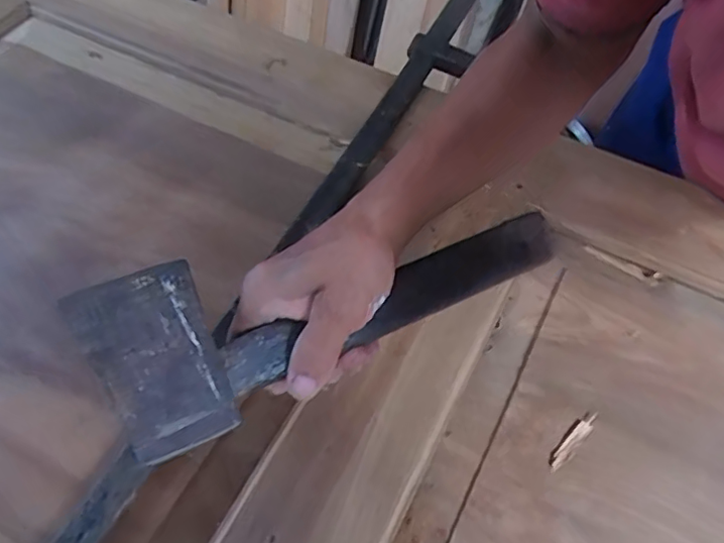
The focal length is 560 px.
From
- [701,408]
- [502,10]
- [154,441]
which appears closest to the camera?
[154,441]

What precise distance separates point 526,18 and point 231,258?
1.071 ft

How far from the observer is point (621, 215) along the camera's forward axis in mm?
568

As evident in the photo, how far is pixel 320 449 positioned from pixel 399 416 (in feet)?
0.23

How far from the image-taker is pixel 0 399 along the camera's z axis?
472mm

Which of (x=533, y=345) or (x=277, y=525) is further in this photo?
(x=533, y=345)

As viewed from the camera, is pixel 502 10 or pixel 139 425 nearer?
pixel 139 425

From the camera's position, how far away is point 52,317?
0.51m

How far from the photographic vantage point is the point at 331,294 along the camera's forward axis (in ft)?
1.09

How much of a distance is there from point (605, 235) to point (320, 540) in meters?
0.39

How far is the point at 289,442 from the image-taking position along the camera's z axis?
0.45 meters

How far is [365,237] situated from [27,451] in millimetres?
327

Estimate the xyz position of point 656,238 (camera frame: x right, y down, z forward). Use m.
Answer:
(0.289, -0.032, 0.552)

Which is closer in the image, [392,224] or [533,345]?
[392,224]

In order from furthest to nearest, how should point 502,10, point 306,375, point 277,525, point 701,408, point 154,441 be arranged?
point 502,10
point 701,408
point 277,525
point 306,375
point 154,441

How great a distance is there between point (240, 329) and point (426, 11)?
49.56 inches

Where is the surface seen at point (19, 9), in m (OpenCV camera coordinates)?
(-0.459, -0.351, 0.757)

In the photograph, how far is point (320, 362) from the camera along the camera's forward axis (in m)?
0.34

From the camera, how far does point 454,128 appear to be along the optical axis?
0.39 metres

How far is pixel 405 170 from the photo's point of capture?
1.210ft

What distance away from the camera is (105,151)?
59.9 centimetres

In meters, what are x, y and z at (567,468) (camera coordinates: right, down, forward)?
(0.162, 0.156, 0.446)

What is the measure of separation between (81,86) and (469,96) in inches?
18.99
